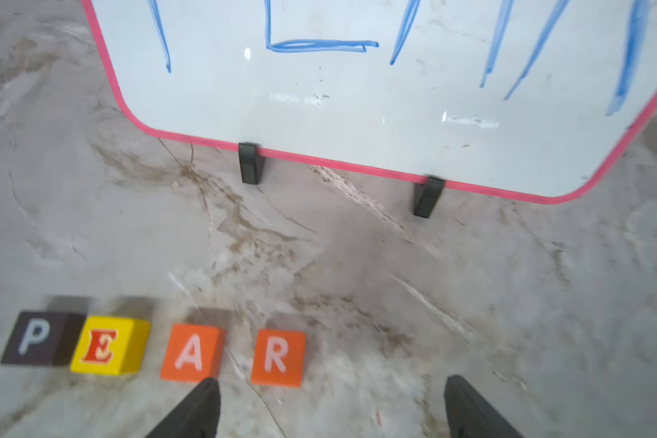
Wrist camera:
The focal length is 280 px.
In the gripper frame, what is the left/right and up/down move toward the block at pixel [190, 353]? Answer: Go 8.8 centimetres to the left and 4.9 centimetres down.
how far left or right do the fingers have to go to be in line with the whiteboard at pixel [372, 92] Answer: Maybe 2.4 centimetres to the right.
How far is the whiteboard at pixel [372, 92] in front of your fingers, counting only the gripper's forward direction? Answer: Around 13.7 centimetres forward.
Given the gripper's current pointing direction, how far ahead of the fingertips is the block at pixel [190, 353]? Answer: Close to 5.8 centimetres.
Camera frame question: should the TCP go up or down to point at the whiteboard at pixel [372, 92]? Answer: Up from the camera's view.
